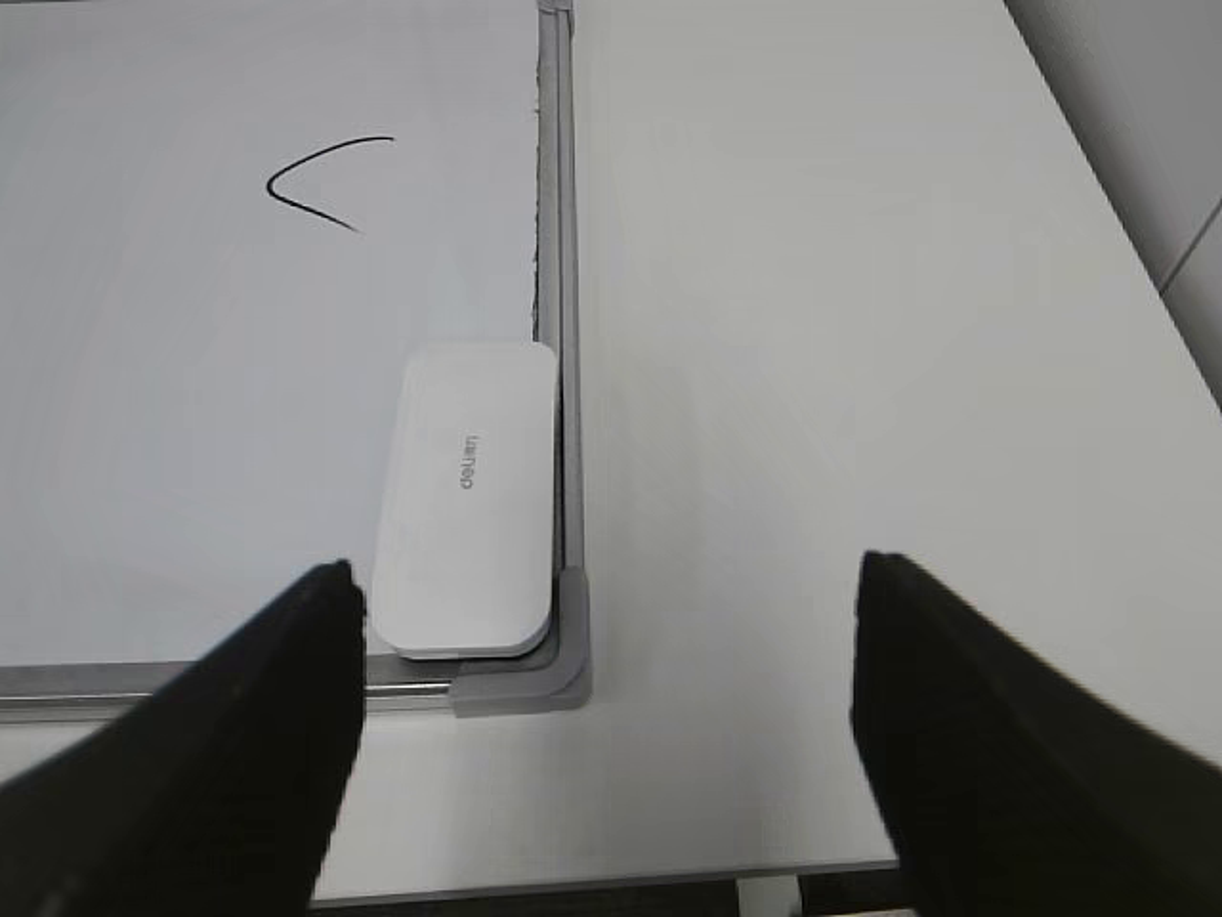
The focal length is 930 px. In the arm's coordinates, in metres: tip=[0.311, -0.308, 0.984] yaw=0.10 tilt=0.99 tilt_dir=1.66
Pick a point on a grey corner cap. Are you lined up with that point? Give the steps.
Grey corner cap: at (543, 661)
Where the gripper would land if lowered vertically: (585, 858)
Error right in the picture ~ -0.014 m
Error up in the picture ~ 0.059 m
Picture right, in the arm's axes = (cos(yaw), sin(yaw)) = (cos(0.10), sin(0.10)) = (0.995, 0.100)
Picture up, in the arm's axes = (-sin(yaw), cos(yaw)) = (-0.100, 0.995)
Move = error right * picture right + error up * picture up = -0.014 * (0.995, 0.100) + 0.059 * (-0.100, 0.995) = (-0.020, 0.057) m
Goal = tip + move = (0.311, -0.308) + (-0.020, 0.057) = (0.291, -0.251) m
Length of the move = sqrt((-0.020)**2 + 0.057**2) = 0.060 m
Lined up (within 0.02 m)? 0.060 >= 0.02, so no
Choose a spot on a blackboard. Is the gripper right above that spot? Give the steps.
Blackboard: at (189, 384)
Where the gripper would land if lowered vertically: (585, 858)
Error right in the picture ~ -0.166 m
Error up in the picture ~ 0.187 m
Picture right, in the arm's axes = (cos(yaw), sin(yaw)) = (cos(0.10), sin(0.10)) = (0.995, 0.100)
Picture up, in the arm's axes = (-sin(yaw), cos(yaw)) = (-0.100, 0.995)
Move = error right * picture right + error up * picture up = -0.166 * (0.995, 0.100) + 0.187 * (-0.100, 0.995) = (-0.184, 0.169) m
Goal = tip + move = (0.311, -0.308) + (-0.184, 0.169) = (0.127, -0.139) m
Length of the move = sqrt((-0.184)**2 + 0.169**2) = 0.250 m
Lined up (within 0.02 m)? 0.250 >= 0.02, so no
